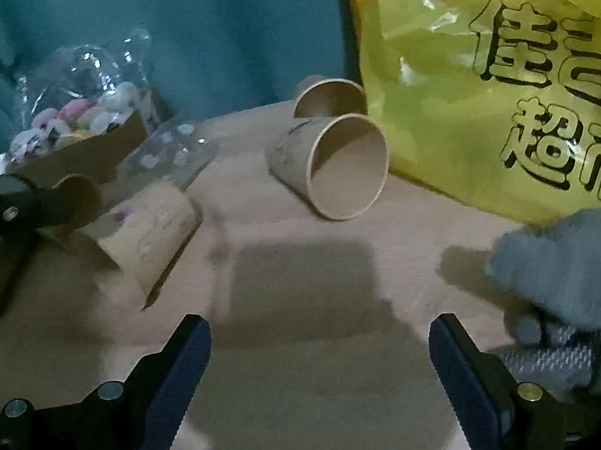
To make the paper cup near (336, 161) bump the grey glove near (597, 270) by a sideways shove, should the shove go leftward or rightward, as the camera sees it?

rightward

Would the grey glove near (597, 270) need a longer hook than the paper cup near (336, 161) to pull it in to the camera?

no

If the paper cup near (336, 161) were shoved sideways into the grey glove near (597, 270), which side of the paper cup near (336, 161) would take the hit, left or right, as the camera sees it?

right

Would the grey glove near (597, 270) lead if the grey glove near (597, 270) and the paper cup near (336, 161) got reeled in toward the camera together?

yes

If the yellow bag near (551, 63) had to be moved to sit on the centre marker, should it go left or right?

left

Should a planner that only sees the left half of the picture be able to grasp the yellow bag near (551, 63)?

no

